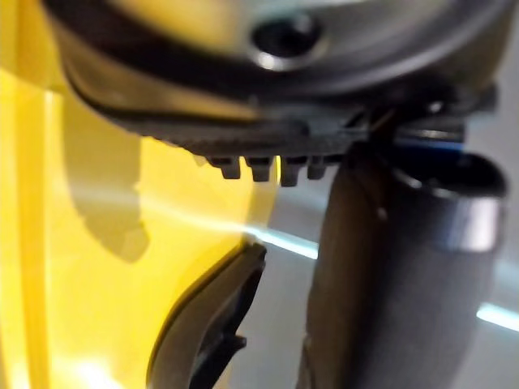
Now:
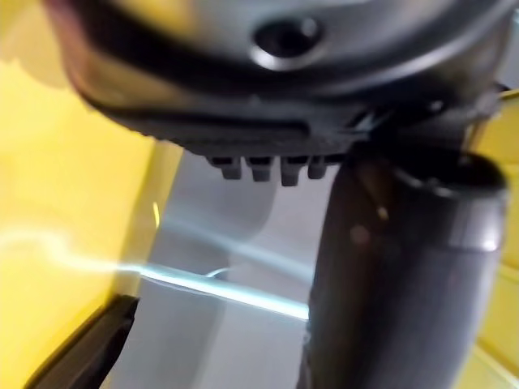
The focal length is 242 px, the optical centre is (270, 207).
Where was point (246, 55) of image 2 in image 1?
moved
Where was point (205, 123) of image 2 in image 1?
on the gripper
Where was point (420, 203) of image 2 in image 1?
on the gripper
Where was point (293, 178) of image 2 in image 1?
on the gripper
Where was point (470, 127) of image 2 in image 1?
on the gripper
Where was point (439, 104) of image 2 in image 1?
on the gripper
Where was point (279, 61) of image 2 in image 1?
moved
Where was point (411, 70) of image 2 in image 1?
moved
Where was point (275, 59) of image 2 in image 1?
moved
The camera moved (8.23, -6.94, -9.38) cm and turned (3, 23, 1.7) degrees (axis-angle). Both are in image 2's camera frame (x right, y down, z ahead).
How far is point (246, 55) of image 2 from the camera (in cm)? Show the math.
In image 1: it moved, so can't triangulate
Depth: about 4.3 cm
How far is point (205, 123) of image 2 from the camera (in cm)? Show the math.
In image 1: it moves with the camera, so can't triangulate
Depth: about 5.5 cm
